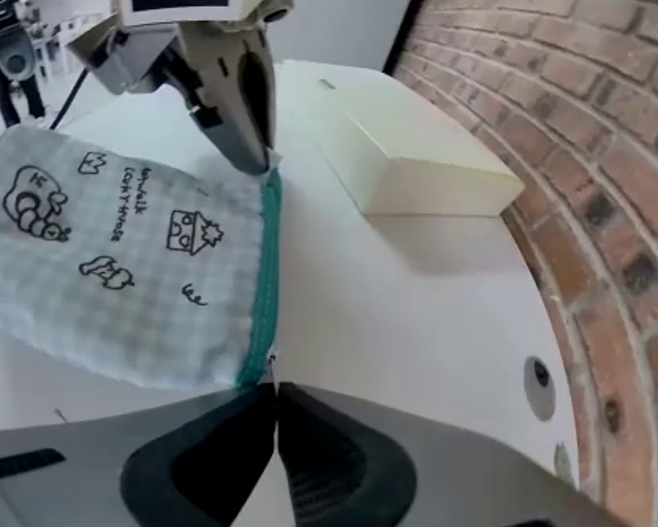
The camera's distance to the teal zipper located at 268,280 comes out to 11.7cm.
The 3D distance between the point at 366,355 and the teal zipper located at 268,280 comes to 6.9cm.
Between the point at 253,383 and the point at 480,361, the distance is 15.7cm.
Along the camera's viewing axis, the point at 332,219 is 19.0cm out.
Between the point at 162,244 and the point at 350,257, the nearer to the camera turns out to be the point at 162,244.
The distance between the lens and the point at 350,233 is 18.7cm.
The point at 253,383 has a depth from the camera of 10.4cm.
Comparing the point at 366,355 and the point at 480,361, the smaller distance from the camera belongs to the point at 366,355.
